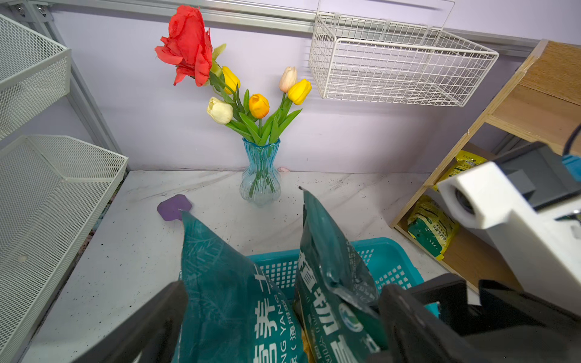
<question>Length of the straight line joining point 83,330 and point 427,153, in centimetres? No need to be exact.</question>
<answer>It's about 92 cm.</answer>
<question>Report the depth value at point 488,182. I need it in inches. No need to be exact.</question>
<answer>5 in.</answer>
